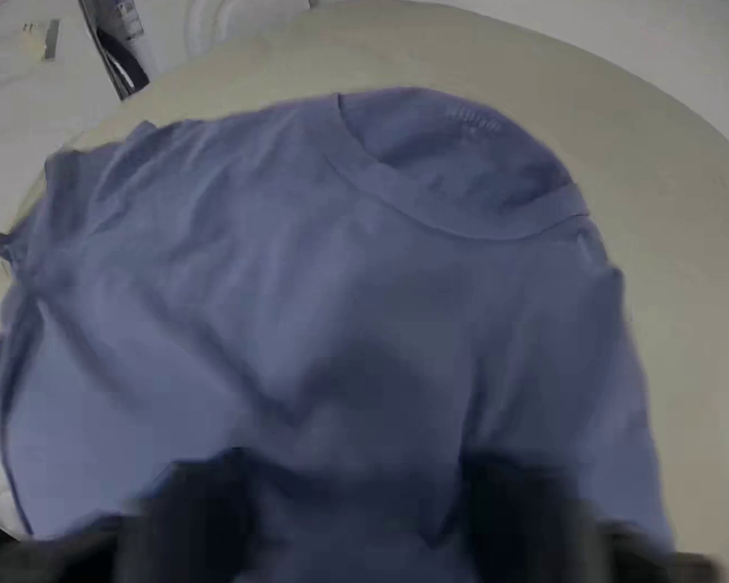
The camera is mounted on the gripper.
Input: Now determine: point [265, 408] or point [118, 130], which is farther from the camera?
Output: It's point [118, 130].
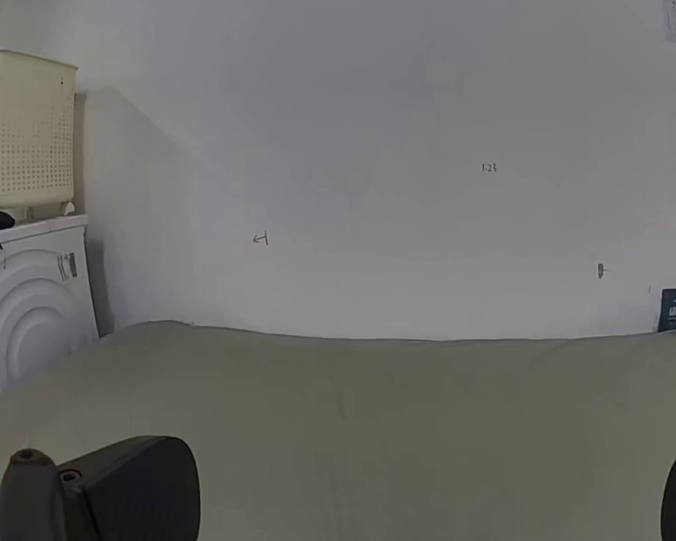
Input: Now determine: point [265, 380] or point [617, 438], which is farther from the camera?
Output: It's point [265, 380].
